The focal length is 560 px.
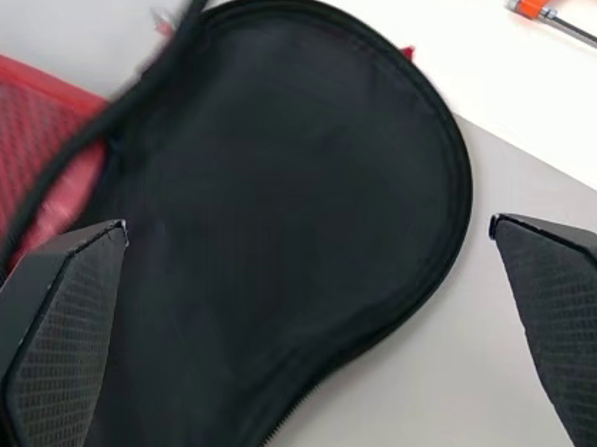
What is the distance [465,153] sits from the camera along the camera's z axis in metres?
0.35

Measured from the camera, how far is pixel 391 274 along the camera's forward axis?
0.991 ft

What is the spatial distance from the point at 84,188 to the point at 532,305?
0.696 ft

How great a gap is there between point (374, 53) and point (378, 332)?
180mm

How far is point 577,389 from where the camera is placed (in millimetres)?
85

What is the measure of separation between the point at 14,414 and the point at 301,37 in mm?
326

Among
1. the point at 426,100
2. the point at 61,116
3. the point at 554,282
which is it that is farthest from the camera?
the point at 426,100

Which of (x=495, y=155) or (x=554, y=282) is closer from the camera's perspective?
(x=554, y=282)

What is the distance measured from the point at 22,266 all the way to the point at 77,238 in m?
0.01

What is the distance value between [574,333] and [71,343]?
7.0 cm

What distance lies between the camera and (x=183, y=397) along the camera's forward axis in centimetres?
25.8

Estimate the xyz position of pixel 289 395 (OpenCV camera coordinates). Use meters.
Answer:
(-0.004, 0.079, 0.267)

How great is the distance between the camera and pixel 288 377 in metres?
0.27

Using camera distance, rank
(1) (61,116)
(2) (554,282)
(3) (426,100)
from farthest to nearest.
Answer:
(3) (426,100), (1) (61,116), (2) (554,282)

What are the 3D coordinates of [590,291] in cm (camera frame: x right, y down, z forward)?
(3.9, 0.9, 8.0)

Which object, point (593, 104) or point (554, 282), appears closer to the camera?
point (554, 282)

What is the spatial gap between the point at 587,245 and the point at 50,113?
23.6 centimetres

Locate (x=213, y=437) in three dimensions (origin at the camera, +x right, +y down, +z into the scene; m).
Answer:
(-0.038, 0.095, 0.254)

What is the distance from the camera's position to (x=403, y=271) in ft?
0.99

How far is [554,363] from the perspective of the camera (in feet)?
0.30

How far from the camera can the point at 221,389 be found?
0.26 m

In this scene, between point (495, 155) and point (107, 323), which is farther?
point (495, 155)

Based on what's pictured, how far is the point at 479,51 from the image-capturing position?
41.9 centimetres
